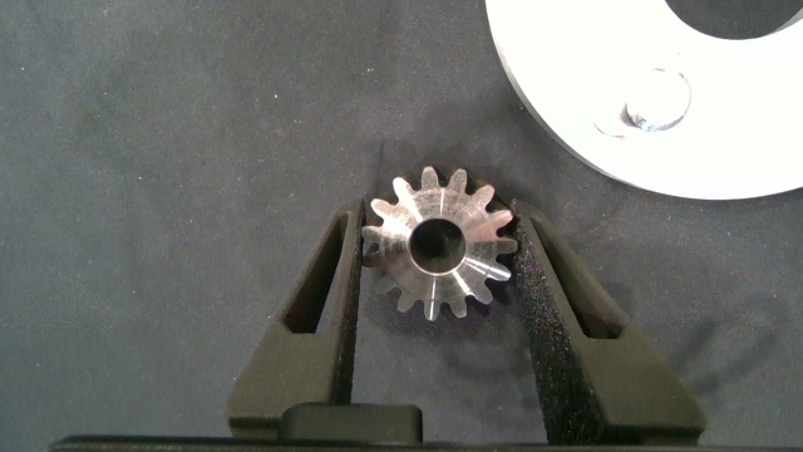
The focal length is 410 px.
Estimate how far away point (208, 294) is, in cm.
14.2
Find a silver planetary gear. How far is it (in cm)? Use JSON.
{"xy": [438, 256], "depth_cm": 11.7}
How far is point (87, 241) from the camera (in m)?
0.141
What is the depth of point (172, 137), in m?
0.132
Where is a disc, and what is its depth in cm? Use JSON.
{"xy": [742, 138], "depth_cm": 11.6}
